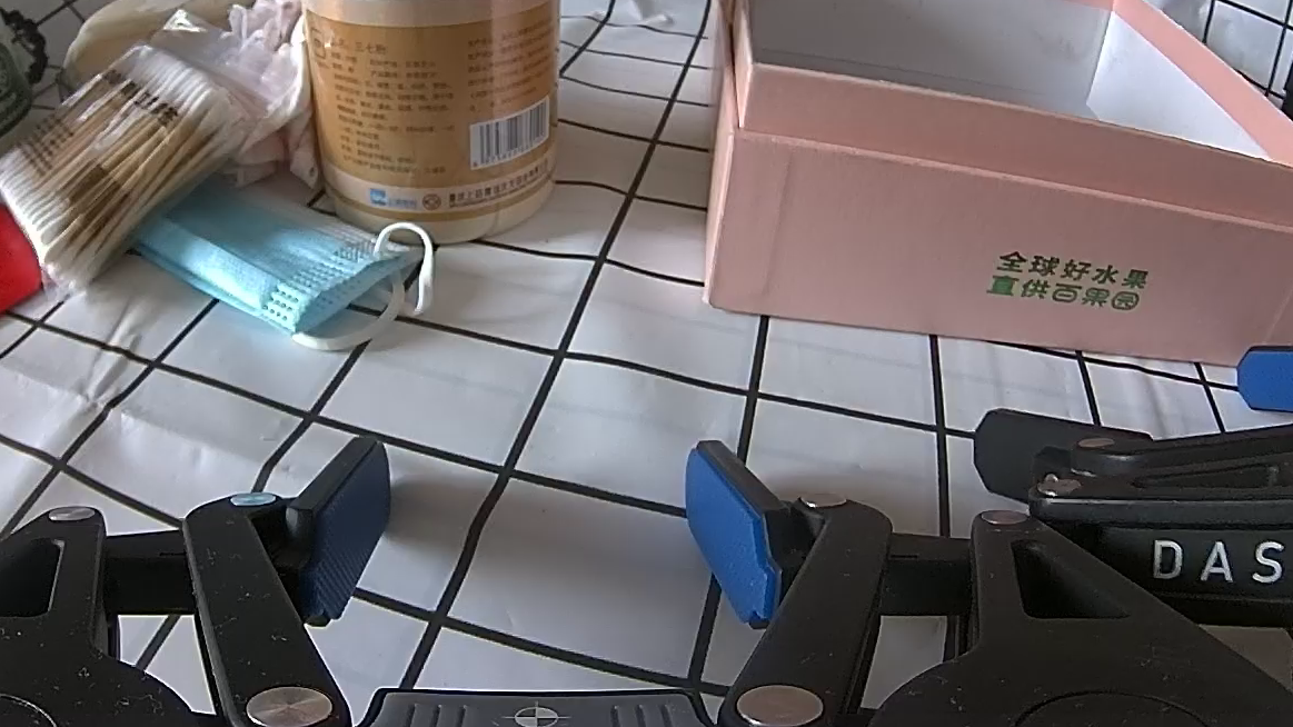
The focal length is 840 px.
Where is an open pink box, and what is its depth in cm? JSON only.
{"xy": [1021, 242], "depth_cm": 18.2}
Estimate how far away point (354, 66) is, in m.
0.209
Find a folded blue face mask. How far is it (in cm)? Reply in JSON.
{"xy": [280, 264], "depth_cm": 21.2}
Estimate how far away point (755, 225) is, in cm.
19.4
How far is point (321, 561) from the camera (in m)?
0.101
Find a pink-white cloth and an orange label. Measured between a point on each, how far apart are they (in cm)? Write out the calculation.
Pink-white cloth: at (268, 52), depth ≈ 24.5 cm
Orange label: at (430, 52), depth ≈ 20.4 cm
Gap across the image ≈ 5.9 cm
Depth gap = 24.5 − 20.4 = 4.1 cm
Distance = √(gap across the image² + depth gap²) = √(5.9² + 4.1²) = 7.2 cm
